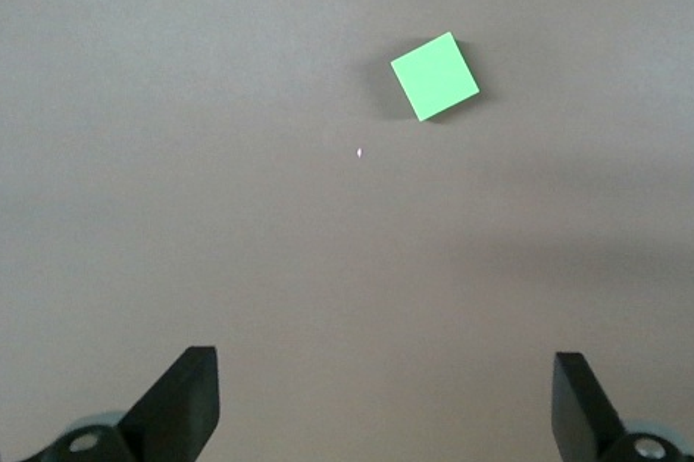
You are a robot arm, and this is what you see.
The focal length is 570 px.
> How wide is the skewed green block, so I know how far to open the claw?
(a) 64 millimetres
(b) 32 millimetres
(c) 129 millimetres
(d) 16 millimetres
(a) 64 millimetres
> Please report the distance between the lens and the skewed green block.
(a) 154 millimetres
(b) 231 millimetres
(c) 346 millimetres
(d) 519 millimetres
(d) 519 millimetres
